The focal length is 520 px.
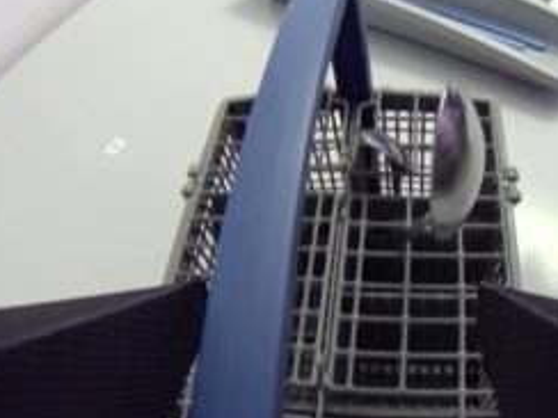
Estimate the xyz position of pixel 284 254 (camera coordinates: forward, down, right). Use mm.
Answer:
(110, 10, 1)

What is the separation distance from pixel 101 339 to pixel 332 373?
132 millimetres

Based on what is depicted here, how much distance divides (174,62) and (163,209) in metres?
0.183

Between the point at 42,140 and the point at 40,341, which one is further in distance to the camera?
the point at 42,140

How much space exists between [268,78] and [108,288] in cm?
28.4

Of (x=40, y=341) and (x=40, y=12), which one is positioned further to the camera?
(x=40, y=12)

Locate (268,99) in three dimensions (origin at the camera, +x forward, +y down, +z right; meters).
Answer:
(0.131, -0.028, -0.003)

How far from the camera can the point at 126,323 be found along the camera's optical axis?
8.1cm

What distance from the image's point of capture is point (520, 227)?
0.327m

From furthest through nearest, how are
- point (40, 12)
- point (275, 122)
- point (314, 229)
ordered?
point (40, 12) → point (314, 229) → point (275, 122)

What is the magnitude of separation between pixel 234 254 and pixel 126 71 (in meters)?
0.459

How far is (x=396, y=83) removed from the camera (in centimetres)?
42.9

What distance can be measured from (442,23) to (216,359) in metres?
0.376

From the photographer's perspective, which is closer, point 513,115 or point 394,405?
point 394,405

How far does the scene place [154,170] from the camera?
1.407ft

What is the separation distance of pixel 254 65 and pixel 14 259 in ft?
0.932

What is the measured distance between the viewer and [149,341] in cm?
8.9

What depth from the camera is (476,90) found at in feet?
1.331

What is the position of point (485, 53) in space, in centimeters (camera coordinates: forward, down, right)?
(38.7, -12.7, 16.8)

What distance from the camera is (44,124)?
1.637ft

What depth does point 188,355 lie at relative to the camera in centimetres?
10.6

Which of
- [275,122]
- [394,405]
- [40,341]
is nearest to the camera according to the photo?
[40,341]

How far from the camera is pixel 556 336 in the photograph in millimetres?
67
